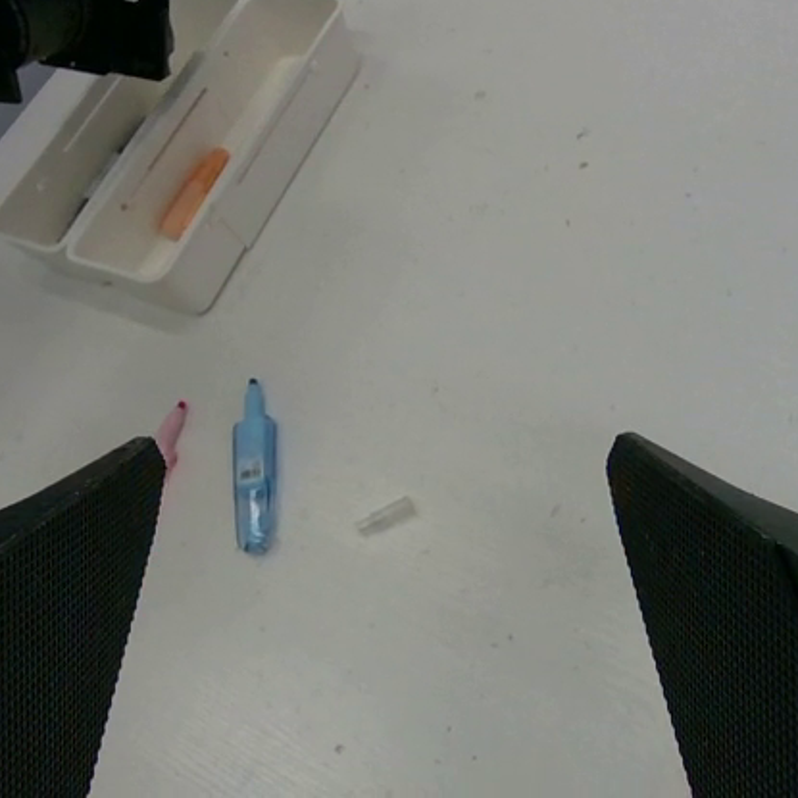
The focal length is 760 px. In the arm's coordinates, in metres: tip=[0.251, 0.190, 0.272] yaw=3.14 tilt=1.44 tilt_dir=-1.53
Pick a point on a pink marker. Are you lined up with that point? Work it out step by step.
Pink marker: at (181, 412)
Spot straight below the gripper: (568, 658)
Offset right in the image ≈ -0.229 m
Offset up in the image ≈ 0.162 m
Image right, in the arm's axes = (cos(yaw), sin(yaw)) = (cos(3.14), sin(3.14)) = (-1.000, 0.002)
Image up, in the arm's axes = (-sin(yaw), cos(yaw)) = (-0.002, -1.000)
Move = offset right · image right + offset up · image up = -0.229 · (-1.000, 0.002) + 0.162 · (-0.002, -1.000) = (0.229, -0.162) m
Goal = tip + move = (0.251, 0.190) + (0.229, -0.162) = (0.480, 0.028) m
Distance to move = √(0.229² + (-0.162)²) = 0.281 m
Lined up (within 0.02 m)? 0.281 ≥ 0.02, so no
